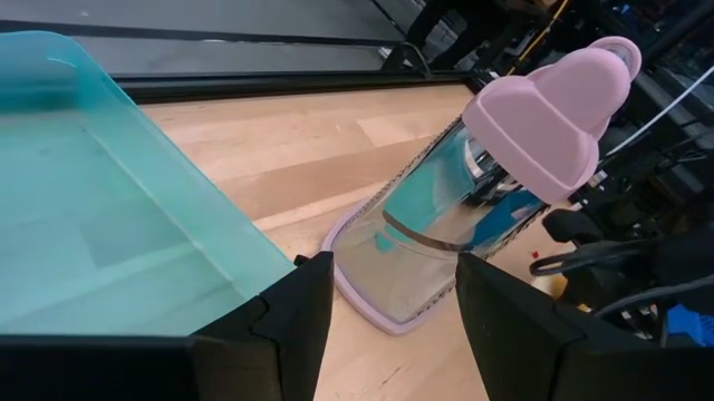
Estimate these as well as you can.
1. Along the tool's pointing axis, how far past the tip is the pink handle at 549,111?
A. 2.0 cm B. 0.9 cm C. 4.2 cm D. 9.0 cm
D
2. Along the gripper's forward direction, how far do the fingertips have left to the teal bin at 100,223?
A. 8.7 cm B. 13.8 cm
B
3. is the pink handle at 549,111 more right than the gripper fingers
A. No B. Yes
B
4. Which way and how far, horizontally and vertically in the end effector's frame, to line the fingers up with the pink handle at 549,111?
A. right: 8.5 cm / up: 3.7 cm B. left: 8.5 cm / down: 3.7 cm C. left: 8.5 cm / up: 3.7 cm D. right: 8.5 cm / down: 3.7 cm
A
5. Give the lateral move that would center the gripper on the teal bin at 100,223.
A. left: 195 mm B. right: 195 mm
A
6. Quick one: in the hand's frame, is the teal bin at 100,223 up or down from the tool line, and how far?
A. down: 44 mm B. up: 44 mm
A
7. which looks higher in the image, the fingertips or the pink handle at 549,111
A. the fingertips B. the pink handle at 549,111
B
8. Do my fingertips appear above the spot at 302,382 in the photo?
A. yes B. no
A
